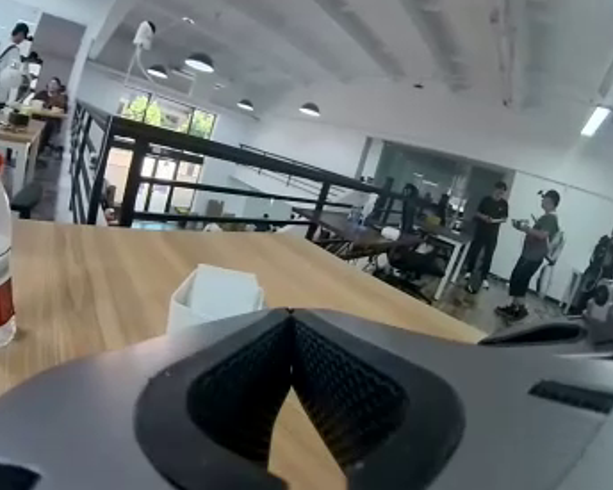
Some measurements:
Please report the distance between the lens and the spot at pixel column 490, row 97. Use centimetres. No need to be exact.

About 404 centimetres from the camera.

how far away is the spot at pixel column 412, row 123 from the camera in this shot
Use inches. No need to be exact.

I'd say 186 inches.

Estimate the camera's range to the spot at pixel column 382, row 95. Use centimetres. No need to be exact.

Somewhere near 485 centimetres.

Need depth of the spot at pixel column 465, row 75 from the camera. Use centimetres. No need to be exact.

I'd say 381 centimetres.

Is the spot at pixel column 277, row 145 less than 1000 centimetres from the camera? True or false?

true

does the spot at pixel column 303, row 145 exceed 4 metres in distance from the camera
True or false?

true

